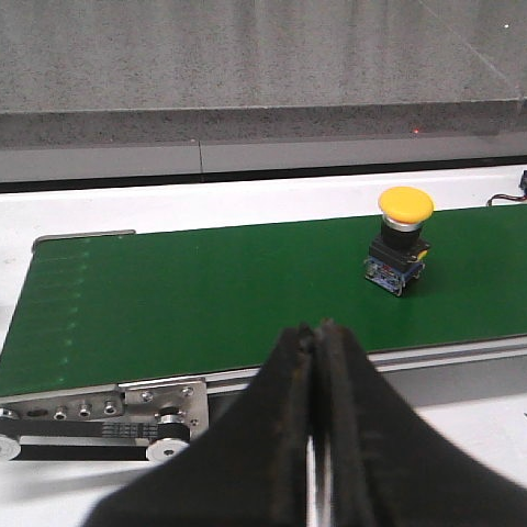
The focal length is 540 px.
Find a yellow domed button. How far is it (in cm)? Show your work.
Position in the image: (404, 203)
Opposite edges: (379, 205), (433, 205)
Size in pixels = 433 - 379 = 54 px
Actual size ≈ 3.6 cm
Distance from the camera = focal length × actual size / size in pixels = 540 × 3.6 / 54 = 36.0 cm
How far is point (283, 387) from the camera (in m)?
0.085
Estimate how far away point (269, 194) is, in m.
0.619
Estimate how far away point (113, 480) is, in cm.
35.9
